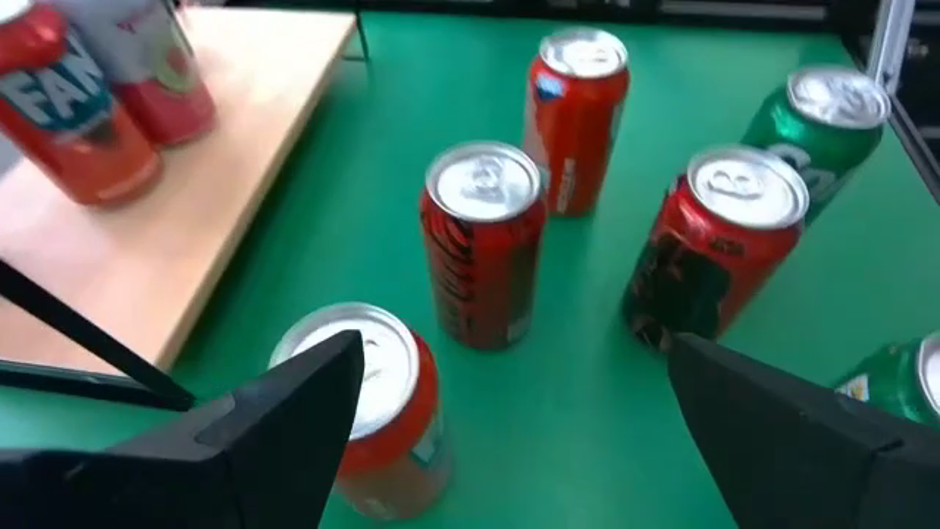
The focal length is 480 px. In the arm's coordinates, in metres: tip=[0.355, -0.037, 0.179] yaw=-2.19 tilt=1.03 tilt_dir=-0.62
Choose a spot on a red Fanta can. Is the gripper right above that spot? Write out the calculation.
Red Fanta can: at (66, 124)
Where the gripper would land: (494, 520)
Error right in the picture ≈ -0.249 m
Error up in the picture ≈ 0.186 m
Picture right, in the arm's axes = (cos(yaw), sin(yaw)) = (cos(-2.19), sin(-2.19)) = (-0.580, -0.814)
Picture up, in the arm's axes = (-sin(yaw), cos(yaw)) = (0.814, -0.580)
Move = error right × picture right + error up × picture up = -0.249 × (-0.580, -0.814) + 0.186 × (0.814, -0.580) = (0.296, 0.095) m
Target = tip + move = (0.355, -0.037) + (0.296, 0.095) = (0.651, 0.058) m
Length of the move = √(0.296² + 0.095²) = 0.311 m
Lined up (within 0.02 m)? 0.311 ≥ 0.02, so no
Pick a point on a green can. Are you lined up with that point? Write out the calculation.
Green can: at (817, 124)
Where the gripper would land: (494, 520)
Error right in the picture ≈ 0.173 m
Error up in the picture ≈ 0.162 m
Picture right, in the arm's axes = (cos(yaw), sin(yaw)) = (cos(-2.19), sin(-2.19)) = (-0.580, -0.814)
Picture up, in the arm's axes = (-sin(yaw), cos(yaw)) = (0.814, -0.580)
Move = error right × picture right + error up × picture up = 0.173 × (-0.580, -0.814) + 0.162 × (0.814, -0.580) = (0.032, -0.235) m
Target = tip + move = (0.355, -0.037) + (0.032, -0.235) = (0.387, -0.272) m
Length of the move = √(0.032² + (-0.235)²) = 0.237 m
Lined up (within 0.02 m)? 0.237 ≥ 0.02, so no
